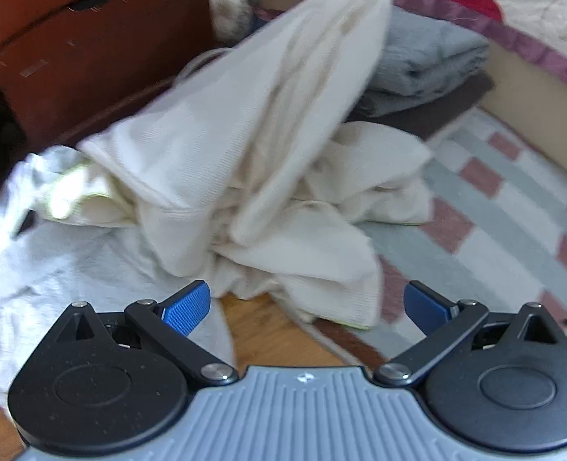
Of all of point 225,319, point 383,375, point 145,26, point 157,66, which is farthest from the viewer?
point 157,66

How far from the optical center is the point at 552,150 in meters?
0.43

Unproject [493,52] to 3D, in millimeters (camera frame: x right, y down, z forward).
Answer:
(391, -336, 397)

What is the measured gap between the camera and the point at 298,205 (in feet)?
1.20

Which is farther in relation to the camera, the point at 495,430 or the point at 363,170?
the point at 363,170

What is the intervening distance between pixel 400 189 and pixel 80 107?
464 millimetres

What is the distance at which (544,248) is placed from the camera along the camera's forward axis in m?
0.33

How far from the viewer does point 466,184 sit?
0.40 meters

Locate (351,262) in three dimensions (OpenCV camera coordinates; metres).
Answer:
(0.073, 0.035, 0.324)

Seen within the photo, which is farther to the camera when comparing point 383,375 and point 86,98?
point 86,98

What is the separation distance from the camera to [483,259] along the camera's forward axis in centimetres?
32.4

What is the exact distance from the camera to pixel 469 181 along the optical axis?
39.9 centimetres

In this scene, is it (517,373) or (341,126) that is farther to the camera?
(341,126)

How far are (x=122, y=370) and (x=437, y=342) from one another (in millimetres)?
81

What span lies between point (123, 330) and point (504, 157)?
59.2 centimetres

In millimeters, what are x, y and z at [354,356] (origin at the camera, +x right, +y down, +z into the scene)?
(67, 123, 271)

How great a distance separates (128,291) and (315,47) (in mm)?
281

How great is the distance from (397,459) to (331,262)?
28.9cm

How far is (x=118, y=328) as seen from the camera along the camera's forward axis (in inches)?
3.54

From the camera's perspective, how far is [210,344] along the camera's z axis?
268 mm

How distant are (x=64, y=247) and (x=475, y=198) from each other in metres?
0.52

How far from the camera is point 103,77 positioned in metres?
0.35

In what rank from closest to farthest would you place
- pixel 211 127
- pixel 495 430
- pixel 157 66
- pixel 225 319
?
1. pixel 495 430
2. pixel 211 127
3. pixel 225 319
4. pixel 157 66
